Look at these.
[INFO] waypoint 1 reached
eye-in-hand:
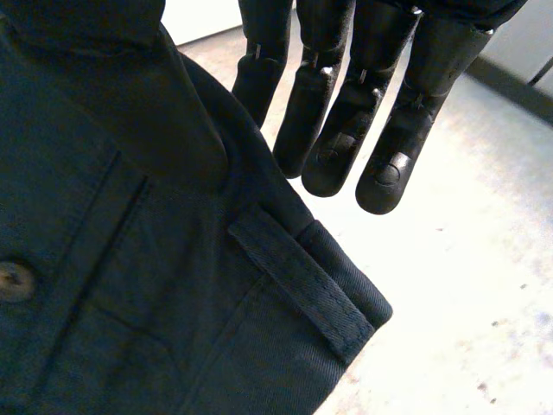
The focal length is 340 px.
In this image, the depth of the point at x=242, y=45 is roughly 103.8 centimetres.
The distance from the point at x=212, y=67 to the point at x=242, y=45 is 14.6 centimetres.
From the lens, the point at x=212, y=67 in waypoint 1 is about 96.3 centimetres away.
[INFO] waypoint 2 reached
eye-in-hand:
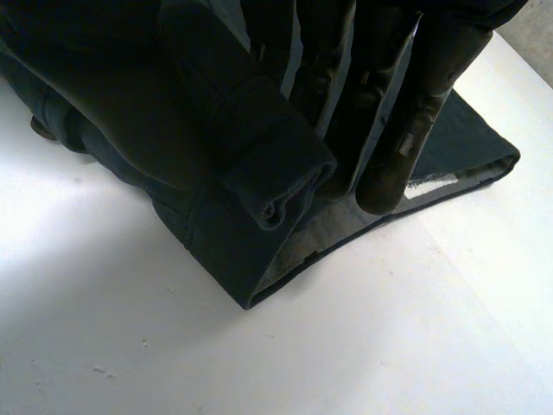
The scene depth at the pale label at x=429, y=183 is 26.0 centimetres.
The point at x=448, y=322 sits 20.3 centimetres from the camera.
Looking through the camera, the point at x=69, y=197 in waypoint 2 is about 15.0 centimetres away.
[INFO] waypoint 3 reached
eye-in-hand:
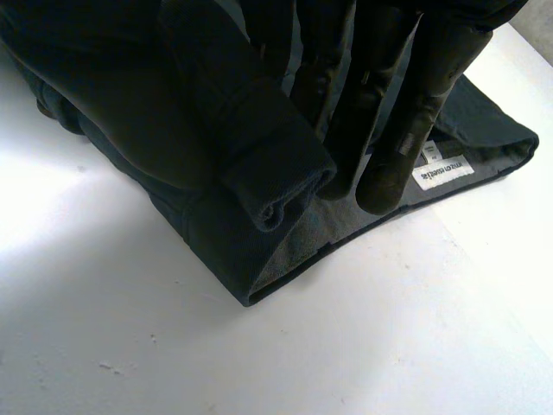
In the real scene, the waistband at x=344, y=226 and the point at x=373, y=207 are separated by 6.8 centimetres, point to point.
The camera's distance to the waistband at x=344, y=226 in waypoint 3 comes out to 18.7 centimetres.
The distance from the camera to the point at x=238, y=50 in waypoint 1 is 102.1 centimetres.
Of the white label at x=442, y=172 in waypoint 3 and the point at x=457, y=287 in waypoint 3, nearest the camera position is the point at x=457, y=287 in waypoint 3.
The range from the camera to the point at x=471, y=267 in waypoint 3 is 21.6 centimetres.
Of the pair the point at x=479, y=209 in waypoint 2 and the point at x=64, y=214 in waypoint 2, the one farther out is the point at x=479, y=209 in waypoint 2.
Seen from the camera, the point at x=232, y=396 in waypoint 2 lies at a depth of 14.2 centimetres.
